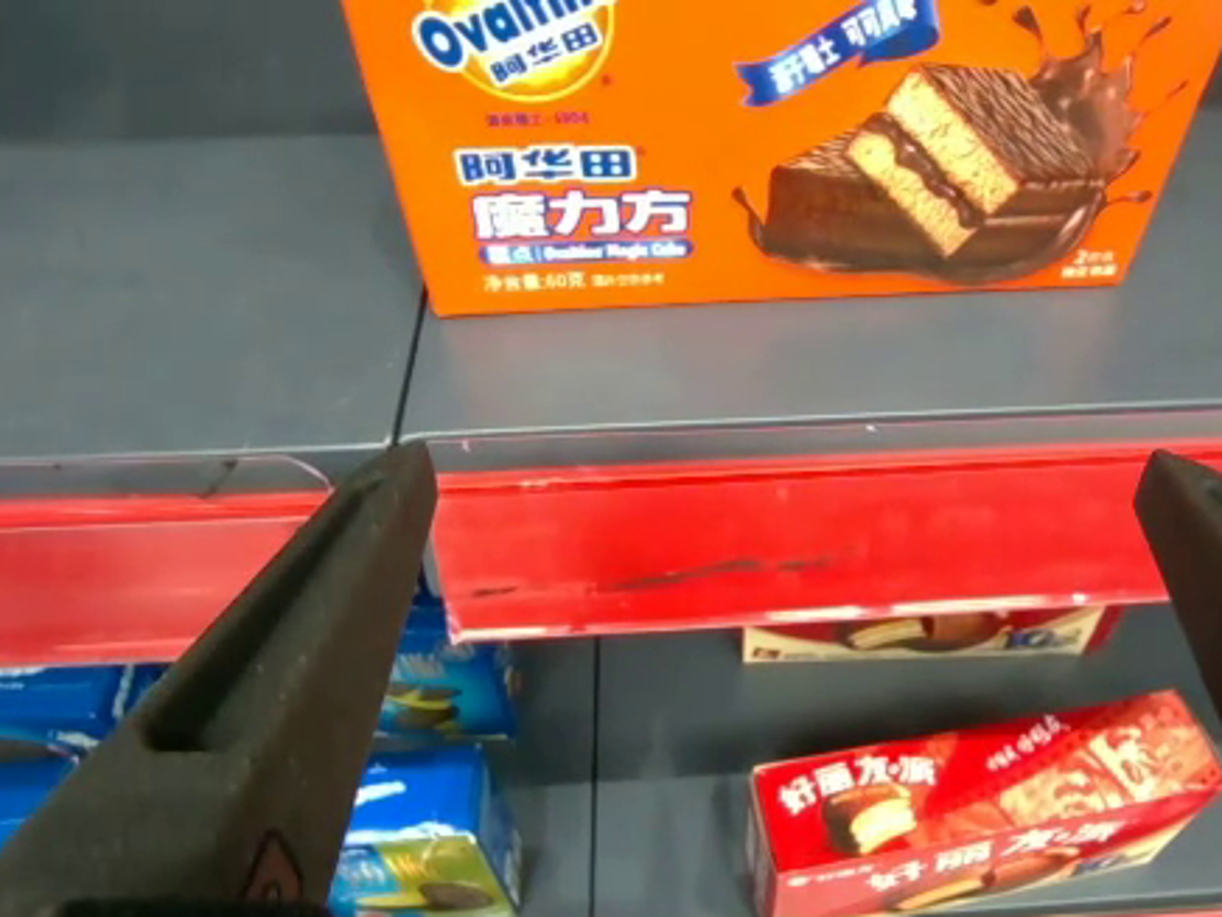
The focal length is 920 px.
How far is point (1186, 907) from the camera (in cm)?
50.0
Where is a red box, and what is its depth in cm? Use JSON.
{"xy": [915, 825], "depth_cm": 43.6}
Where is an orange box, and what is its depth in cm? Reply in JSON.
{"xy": [660, 152], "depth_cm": 19.6}
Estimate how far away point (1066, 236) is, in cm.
22.1
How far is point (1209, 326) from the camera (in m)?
0.226
